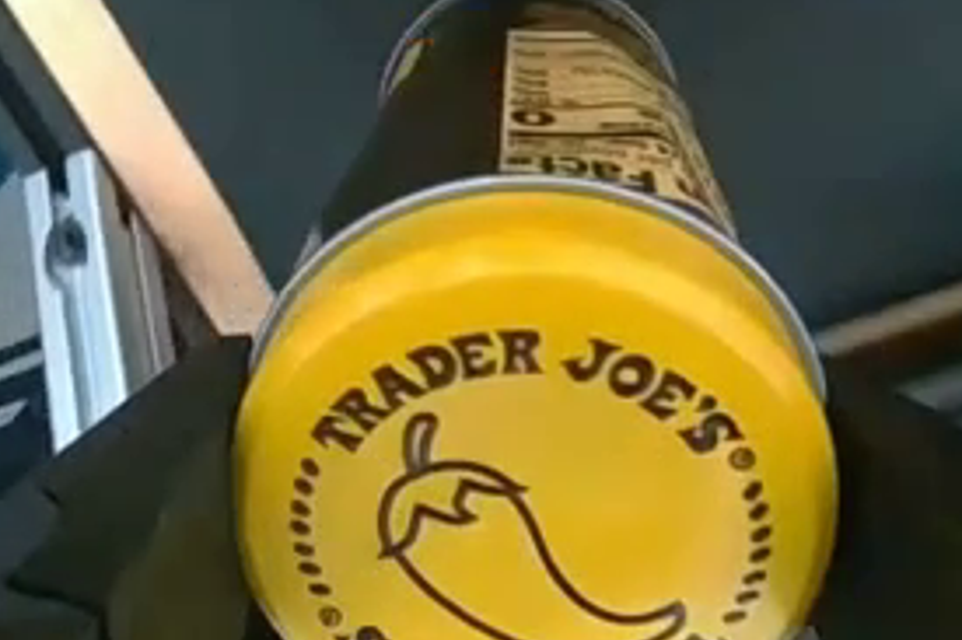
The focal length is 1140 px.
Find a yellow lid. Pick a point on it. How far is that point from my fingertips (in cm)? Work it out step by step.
Where the fingertips would meet: pixel (547, 391), depth ≈ 10.9 cm
Yellow lid: pixel (540, 477), depth ≈ 8.5 cm
Ahead = object depth − fingertip depth = 8.5 − 10.9 = -2.4 cm
Right of the fingertips ≈ -0.3 cm
Down from the fingertips ≈ 0.2 cm
Distance = √(ahead² + right² + down²) = √((-2.4)² + (-0.3)² + 0.2²) = 2.4 cm
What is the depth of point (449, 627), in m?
0.090
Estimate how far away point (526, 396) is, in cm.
8.3
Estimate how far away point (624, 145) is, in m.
0.103
